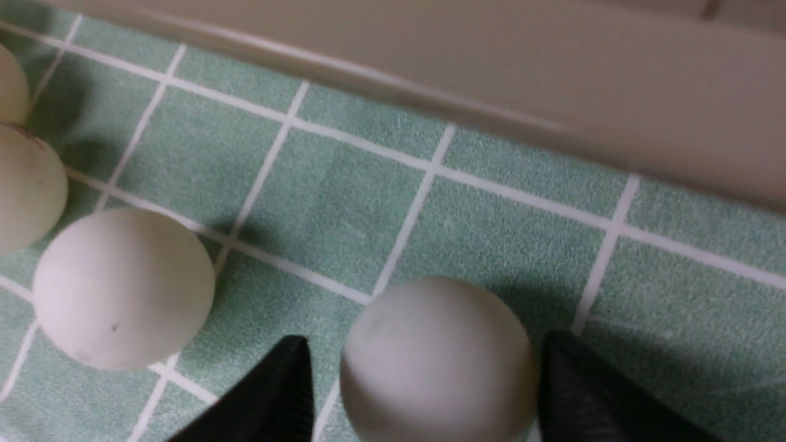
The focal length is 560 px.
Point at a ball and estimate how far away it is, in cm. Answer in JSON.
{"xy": [438, 360], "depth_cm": 9.9}
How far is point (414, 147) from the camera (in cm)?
15.7
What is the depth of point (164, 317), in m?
0.13
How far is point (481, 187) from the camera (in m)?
0.15
